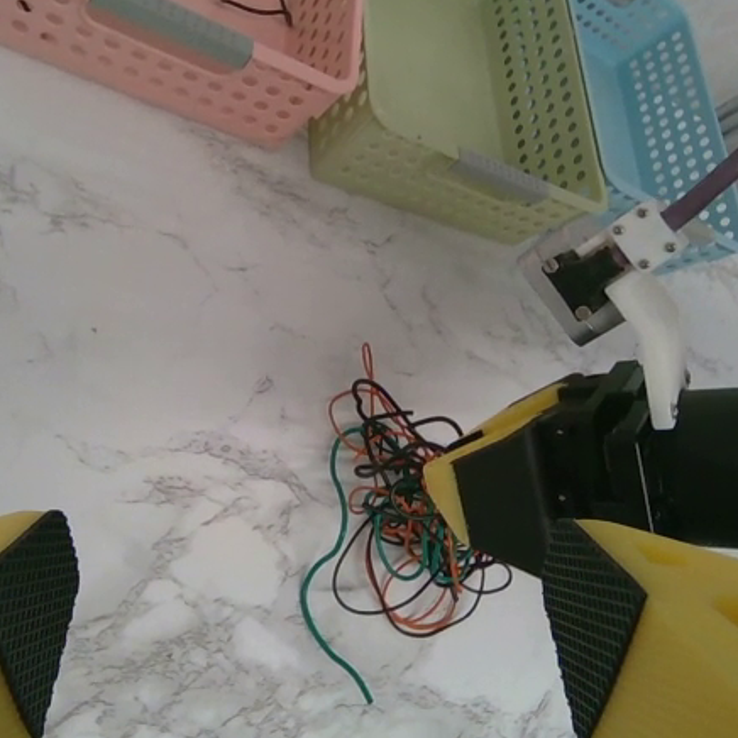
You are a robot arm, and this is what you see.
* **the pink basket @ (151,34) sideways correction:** 84 millimetres to the left
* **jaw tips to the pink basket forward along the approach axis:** 294 millimetres
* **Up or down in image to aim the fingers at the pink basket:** up
